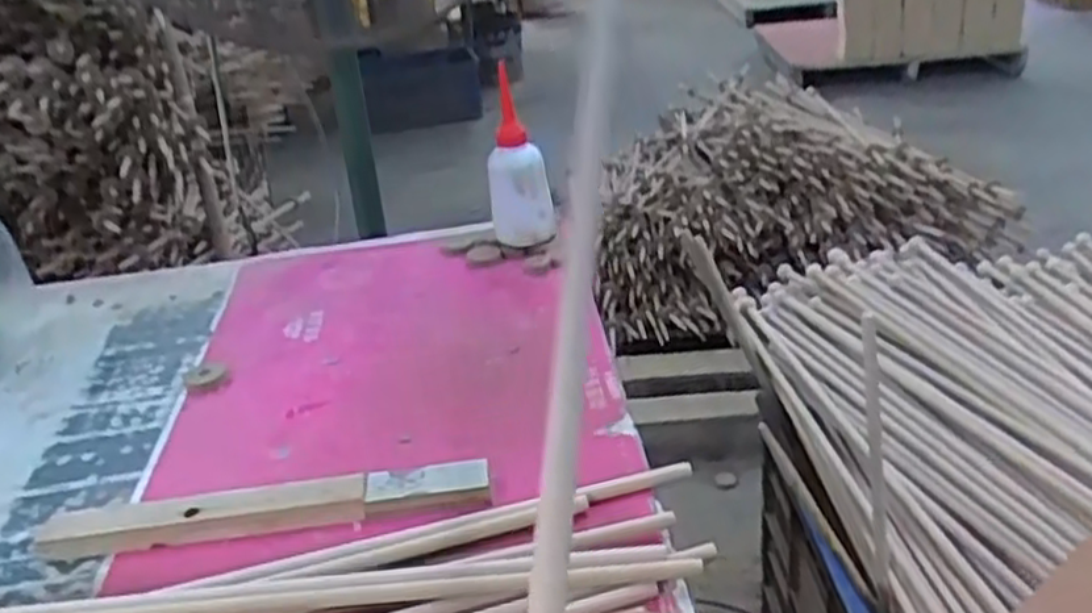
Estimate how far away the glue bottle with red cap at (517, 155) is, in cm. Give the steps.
Edge pixels: (499, 61), (536, 245)
Physical span ~ 19.6 cm
Span in the image = sqrt((536 - 499)**2 + (245 - 61)**2) = 188 px
Focal length ~ 940 px
Depth = focal length * physical span / span in the image = 940 * 19.6 / 188 = 98.0 cm
